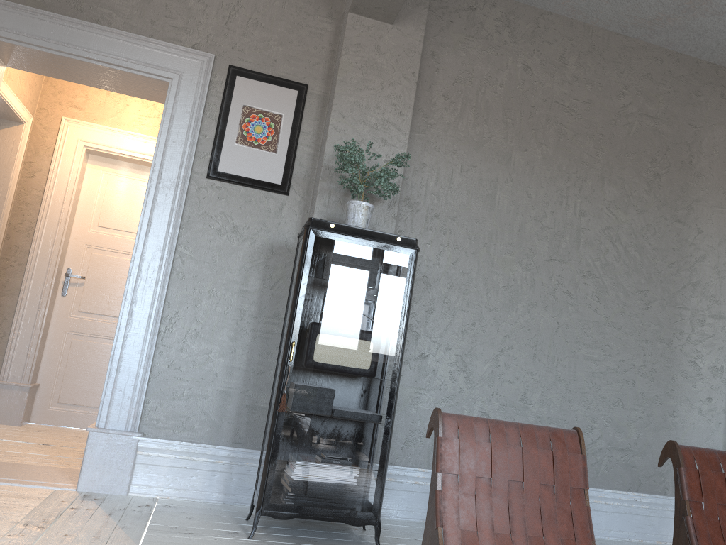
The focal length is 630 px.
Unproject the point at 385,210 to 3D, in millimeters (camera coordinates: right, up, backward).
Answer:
(-27, 347, -3516)

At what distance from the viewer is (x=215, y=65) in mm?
3556

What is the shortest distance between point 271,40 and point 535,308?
88.8 inches

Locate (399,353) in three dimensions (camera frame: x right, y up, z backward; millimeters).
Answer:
(45, -386, -3012)

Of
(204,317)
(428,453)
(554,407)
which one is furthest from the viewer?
(554,407)

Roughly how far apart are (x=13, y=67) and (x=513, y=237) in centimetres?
310

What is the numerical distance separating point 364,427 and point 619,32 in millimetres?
3217

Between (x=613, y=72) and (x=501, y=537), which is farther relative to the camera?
(x=613, y=72)

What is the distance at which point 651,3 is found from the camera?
3.95 metres

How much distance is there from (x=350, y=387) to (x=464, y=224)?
4.57 ft

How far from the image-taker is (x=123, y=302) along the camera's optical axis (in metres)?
3.30

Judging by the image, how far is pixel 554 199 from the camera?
403cm

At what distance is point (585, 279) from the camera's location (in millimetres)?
4031

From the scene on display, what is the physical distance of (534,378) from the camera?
3.86 m

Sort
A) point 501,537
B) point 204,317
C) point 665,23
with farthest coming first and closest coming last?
point 665,23
point 204,317
point 501,537

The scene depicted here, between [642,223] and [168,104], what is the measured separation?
3.06 m

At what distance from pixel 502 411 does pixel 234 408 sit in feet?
5.15

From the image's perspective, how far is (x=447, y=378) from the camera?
12.2ft

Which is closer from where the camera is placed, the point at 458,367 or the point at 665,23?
the point at 458,367

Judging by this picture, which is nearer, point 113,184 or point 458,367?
point 458,367

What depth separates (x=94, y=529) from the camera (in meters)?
2.55

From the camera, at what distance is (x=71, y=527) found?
2.53 m

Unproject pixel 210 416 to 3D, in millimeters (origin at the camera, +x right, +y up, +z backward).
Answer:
(-954, -768, -3342)
